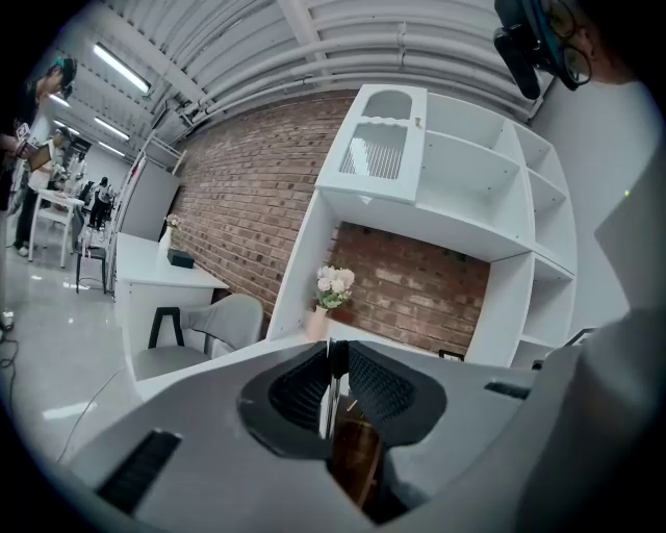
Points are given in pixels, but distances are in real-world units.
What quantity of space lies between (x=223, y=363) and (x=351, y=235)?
683 mm

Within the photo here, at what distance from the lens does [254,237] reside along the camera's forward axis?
0.913 meters

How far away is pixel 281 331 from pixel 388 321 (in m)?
0.448

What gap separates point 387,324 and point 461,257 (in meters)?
0.458

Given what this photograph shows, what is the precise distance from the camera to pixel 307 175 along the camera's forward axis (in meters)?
0.878

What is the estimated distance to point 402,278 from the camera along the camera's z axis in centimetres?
66.4

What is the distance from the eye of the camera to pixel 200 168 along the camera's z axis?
134.7 cm

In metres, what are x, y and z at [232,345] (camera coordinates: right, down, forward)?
(-0.517, 0.407, 0.665)

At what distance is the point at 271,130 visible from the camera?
107.7 cm

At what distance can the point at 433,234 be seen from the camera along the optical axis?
51.2 centimetres

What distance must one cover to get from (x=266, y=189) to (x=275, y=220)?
0.262 metres

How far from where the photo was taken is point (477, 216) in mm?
544

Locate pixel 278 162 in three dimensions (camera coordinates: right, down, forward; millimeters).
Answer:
(-399, -727, 966)

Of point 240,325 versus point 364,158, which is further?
point 240,325

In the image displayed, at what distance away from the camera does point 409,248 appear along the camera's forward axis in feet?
2.207

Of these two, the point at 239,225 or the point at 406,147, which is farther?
the point at 239,225

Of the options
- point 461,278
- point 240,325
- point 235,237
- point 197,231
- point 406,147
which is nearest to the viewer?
point 406,147

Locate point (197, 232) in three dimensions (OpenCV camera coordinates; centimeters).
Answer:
(-122.2, -28.9, 112.2)

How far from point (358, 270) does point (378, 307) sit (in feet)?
0.630

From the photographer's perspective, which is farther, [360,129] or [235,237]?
[235,237]

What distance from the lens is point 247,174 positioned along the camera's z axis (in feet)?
3.414

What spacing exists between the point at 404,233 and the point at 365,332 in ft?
1.432

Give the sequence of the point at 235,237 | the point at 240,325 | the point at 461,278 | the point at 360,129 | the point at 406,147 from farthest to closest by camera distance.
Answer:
the point at 235,237
the point at 240,325
the point at 461,278
the point at 360,129
the point at 406,147
